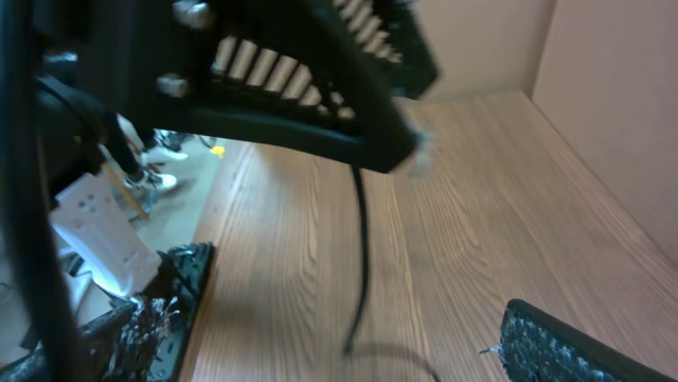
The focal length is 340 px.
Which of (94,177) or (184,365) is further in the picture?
(184,365)

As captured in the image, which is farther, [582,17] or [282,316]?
[582,17]

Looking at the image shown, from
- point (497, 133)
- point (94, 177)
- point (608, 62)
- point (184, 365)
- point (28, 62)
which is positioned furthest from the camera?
point (497, 133)

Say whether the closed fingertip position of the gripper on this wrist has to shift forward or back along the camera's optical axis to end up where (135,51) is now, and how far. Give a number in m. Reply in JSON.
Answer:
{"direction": "back", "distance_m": 0.018}

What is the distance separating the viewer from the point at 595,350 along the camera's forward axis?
0.212 feet

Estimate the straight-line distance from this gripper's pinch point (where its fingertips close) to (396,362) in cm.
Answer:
43.6

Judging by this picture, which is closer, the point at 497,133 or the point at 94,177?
the point at 94,177

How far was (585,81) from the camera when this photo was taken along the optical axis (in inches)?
25.76

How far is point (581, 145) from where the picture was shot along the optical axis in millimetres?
686

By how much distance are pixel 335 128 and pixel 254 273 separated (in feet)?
1.869

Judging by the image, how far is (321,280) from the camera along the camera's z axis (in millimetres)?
584

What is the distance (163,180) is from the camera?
2218 mm

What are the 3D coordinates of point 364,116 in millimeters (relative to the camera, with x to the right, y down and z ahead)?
(7, -18, 86)

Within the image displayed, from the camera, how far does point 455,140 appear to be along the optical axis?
2.610ft

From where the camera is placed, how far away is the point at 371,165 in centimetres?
9.6

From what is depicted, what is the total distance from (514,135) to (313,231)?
50.3 centimetres

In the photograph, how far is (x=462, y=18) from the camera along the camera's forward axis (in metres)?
0.789

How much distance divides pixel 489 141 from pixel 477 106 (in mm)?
151

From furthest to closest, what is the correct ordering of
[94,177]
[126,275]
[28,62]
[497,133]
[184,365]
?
[497,133] > [184,365] > [126,275] > [94,177] > [28,62]

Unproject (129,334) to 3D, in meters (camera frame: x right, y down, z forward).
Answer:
(-0.047, 0.033, 0.077)

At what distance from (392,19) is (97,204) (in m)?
0.331

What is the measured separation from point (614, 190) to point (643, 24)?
0.877 feet

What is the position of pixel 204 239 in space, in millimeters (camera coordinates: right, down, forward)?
(-268, 103, 703)

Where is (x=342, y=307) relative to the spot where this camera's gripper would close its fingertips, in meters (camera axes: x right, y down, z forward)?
(0.011, 0.152, 0.448)

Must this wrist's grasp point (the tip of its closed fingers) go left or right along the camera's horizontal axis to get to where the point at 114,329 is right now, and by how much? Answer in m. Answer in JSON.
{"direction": "left", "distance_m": 0.048}

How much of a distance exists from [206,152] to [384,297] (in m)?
2.251

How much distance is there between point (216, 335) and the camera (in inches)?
21.41
